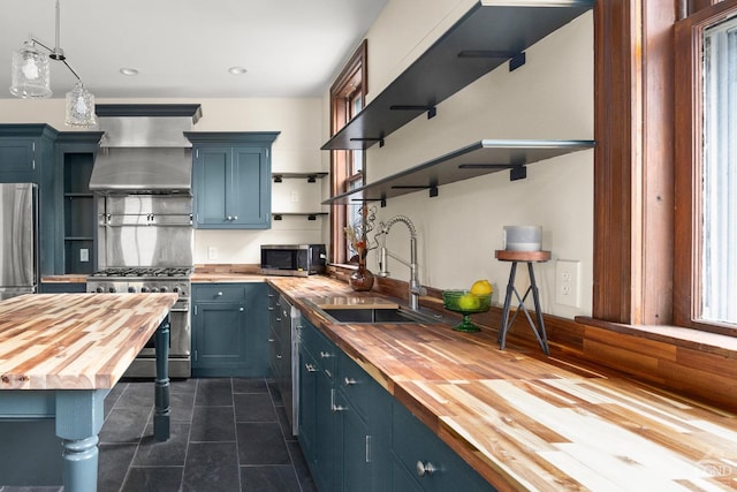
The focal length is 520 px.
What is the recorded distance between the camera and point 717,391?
105cm

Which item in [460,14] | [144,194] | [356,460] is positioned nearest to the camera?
[356,460]

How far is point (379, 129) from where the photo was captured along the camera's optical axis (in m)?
3.09

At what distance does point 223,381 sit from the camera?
4.53 m

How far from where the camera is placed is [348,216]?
186 inches

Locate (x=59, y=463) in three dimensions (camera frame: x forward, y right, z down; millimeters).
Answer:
(2514, -1503, 1058)

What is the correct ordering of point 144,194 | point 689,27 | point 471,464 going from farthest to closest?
1. point 144,194
2. point 689,27
3. point 471,464

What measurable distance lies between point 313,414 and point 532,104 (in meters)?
1.68

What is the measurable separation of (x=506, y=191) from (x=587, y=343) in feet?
2.28

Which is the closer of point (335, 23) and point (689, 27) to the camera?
point (689, 27)

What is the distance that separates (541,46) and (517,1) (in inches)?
13.0

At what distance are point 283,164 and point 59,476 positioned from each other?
3.44m

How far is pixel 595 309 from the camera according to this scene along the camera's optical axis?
4.76 feet

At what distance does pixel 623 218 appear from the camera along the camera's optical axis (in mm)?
1354

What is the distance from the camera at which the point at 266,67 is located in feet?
14.4

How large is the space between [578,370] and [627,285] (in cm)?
26

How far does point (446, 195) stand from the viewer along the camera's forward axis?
8.16ft

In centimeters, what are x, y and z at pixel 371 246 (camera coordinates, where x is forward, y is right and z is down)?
(368, 2, 0)

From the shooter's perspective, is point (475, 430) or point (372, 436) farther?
point (372, 436)

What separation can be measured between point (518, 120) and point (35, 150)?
4.53 meters

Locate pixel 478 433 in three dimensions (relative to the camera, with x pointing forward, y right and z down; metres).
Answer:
(0.88, 0.19, 0.32)

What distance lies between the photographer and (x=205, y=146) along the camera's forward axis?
4.93 meters

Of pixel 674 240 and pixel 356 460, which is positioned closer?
pixel 674 240
